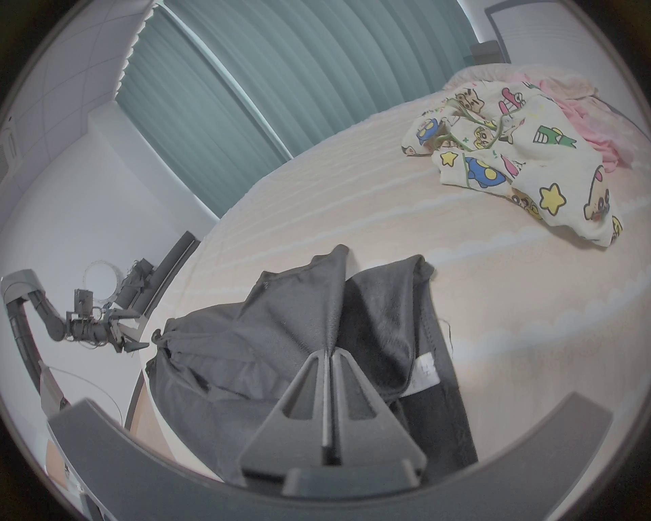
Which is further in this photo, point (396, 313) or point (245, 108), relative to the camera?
point (245, 108)

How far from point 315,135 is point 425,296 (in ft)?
5.322

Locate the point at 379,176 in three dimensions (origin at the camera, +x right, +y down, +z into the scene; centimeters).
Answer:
(9.4, -14.3, 27.6)

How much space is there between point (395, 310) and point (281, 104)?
1.707 metres

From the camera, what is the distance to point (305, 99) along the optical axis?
3.538 feet

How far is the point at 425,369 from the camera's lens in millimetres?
90

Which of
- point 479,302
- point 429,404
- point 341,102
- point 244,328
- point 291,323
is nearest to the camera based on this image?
point 429,404

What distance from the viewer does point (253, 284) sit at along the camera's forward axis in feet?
0.900

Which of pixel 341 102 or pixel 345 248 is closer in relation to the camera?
pixel 345 248

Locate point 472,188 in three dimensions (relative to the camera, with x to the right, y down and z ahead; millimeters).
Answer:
(163, -80, 151)

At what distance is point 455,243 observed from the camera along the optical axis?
132 mm

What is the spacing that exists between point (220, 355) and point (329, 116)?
1604 millimetres

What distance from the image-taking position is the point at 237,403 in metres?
0.122

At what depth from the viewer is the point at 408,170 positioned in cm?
24.2

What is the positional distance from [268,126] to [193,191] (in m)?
1.537

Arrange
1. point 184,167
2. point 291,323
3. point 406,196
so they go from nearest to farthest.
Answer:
point 291,323 < point 406,196 < point 184,167

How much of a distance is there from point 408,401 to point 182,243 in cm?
257.1

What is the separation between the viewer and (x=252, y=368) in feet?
0.497

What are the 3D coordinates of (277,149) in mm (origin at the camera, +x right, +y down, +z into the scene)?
(-451, -1043, 1455)

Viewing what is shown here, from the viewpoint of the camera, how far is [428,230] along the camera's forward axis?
0.515ft

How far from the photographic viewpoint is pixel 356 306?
0.133m

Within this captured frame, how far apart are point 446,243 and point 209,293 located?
45.8 centimetres

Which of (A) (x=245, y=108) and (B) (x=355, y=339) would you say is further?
(A) (x=245, y=108)
